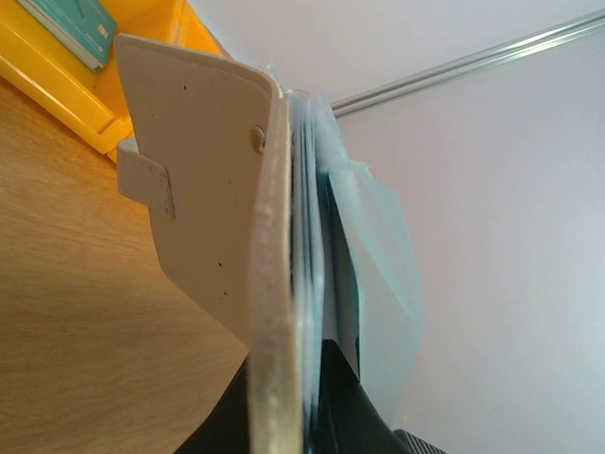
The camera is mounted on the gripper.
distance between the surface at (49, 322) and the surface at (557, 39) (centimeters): 96.2
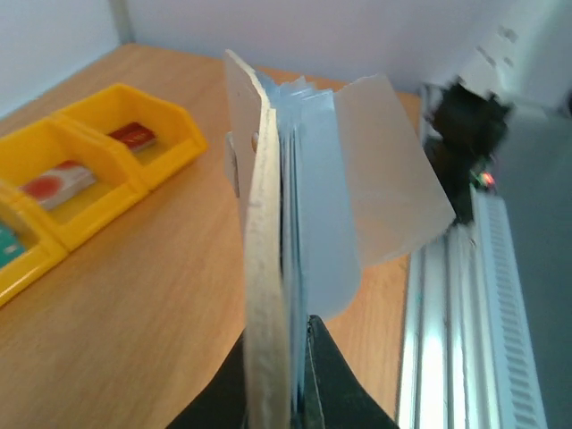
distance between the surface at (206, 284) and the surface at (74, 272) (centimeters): 15.5
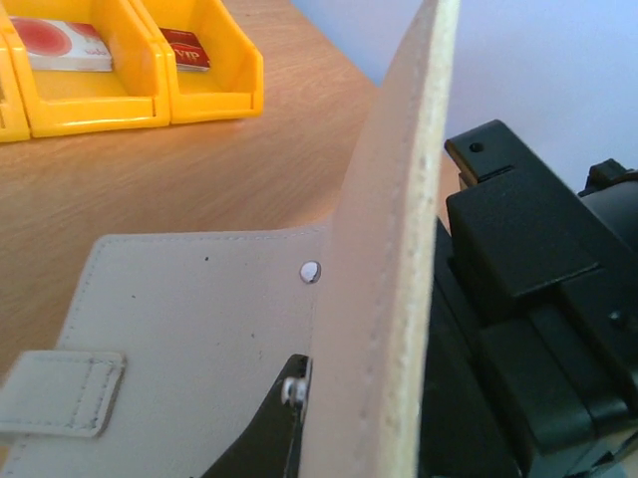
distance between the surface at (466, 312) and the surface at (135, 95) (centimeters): 41.8
